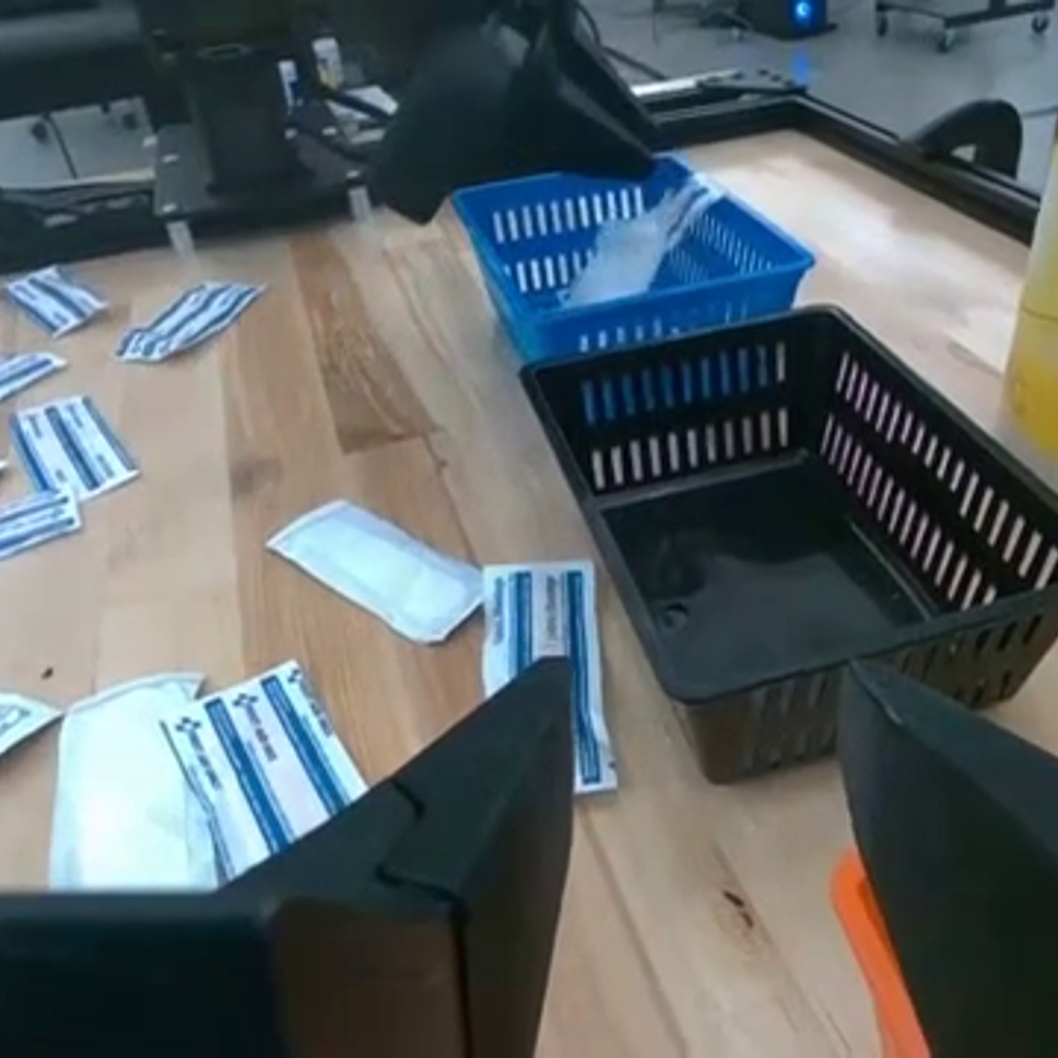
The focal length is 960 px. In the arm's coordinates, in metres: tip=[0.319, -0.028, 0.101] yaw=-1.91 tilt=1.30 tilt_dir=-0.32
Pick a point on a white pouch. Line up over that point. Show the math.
White pouch: at (377, 568)
Spot straight below the gripper: below the picture
Offset right in the picture ≈ -0.098 m
Offset up in the picture ≈ 0.170 m
Picture right, in the arm's axes = (cos(yaw), sin(yaw)) = (cos(-1.91), sin(-1.91)) = (-0.333, -0.943)
Picture up, in the arm's axes = (-sin(yaw), cos(yaw)) = (0.943, -0.333)
Move = offset right × picture right + offset up × picture up = -0.098 × (-0.333, -0.943) + 0.170 × (0.943, -0.333) = (0.193, 0.036) m
New position = tip + move = (0.319, -0.028) + (0.193, 0.036) = (0.512, 0.008) m
Distance to move = √(0.193² + 0.036²) = 0.196 m
Lined up before moving (within 0.02 m)? 0.196 ≥ 0.02, so no
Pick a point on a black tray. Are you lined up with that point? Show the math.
Black tray: at (809, 545)
Spot straight below the gripper: below the picture
Offset right in the picture ≈ 0.043 m
Offset up in the picture ≈ 0.171 m
Picture right, in the arm's axes = (cos(yaw), sin(yaw)) = (cos(-1.91), sin(-1.91)) = (-0.333, -0.943)
Picture up, in the arm's axes = (-sin(yaw), cos(yaw)) = (0.943, -0.333)
Move = offset right × picture right + offset up × picture up = 0.043 × (-0.333, -0.943) + 0.171 × (0.943, -0.333) = (0.147, -0.097) m
New position = tip + move = (0.319, -0.028) + (0.147, -0.097) = (0.466, -0.125) m
Distance to move = √(0.147² + (-0.097)²) = 0.176 m
Lined up (within 0.02 m)? 0.176 ≥ 0.02, so no
